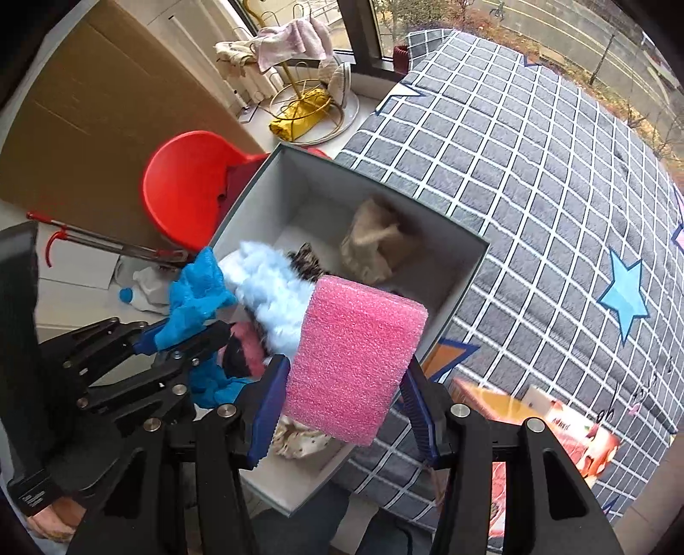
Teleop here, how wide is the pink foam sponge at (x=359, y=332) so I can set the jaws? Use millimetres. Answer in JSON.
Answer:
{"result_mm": 44}
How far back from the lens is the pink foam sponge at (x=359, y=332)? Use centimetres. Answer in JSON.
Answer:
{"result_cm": 10.2}
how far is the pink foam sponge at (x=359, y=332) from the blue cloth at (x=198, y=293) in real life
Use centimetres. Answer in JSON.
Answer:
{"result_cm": 10.3}
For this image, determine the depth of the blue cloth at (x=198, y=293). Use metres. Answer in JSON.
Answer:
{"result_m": 0.142}
